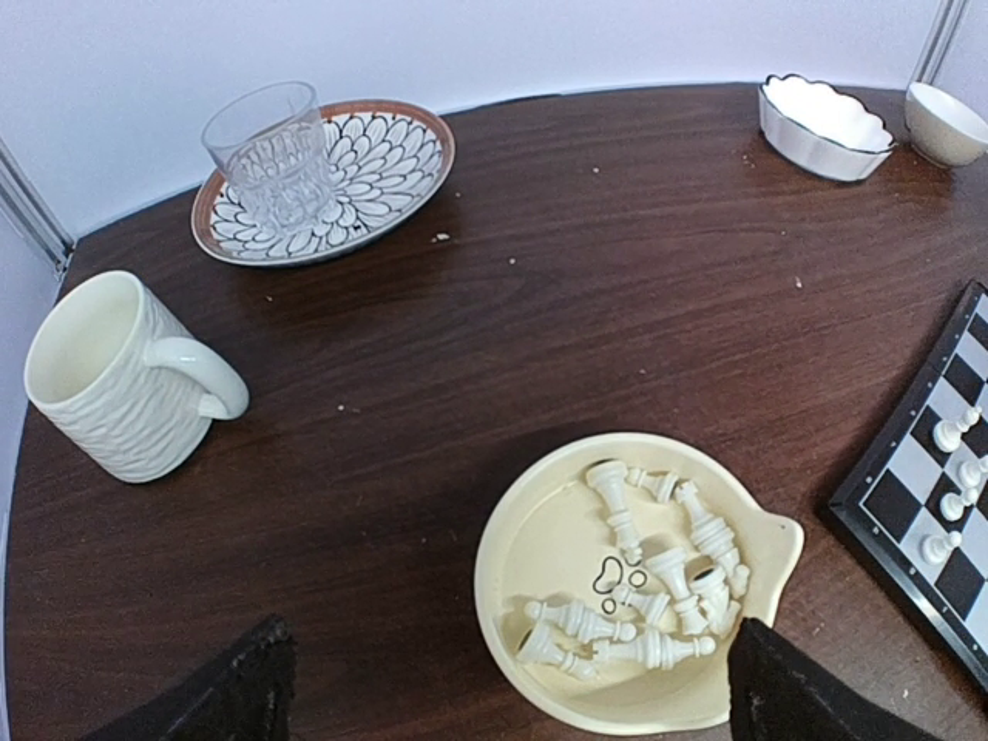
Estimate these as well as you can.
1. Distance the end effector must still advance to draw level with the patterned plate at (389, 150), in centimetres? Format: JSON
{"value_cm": 37}
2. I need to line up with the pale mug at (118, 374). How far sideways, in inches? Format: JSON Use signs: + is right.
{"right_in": -8}
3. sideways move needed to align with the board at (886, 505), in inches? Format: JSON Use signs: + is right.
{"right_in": 8}
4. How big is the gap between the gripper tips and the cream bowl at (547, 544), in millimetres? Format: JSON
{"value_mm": 136}
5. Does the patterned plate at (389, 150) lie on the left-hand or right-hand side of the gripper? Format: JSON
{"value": "left"}
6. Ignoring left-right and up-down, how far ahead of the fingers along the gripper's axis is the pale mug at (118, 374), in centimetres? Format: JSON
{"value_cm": 12}
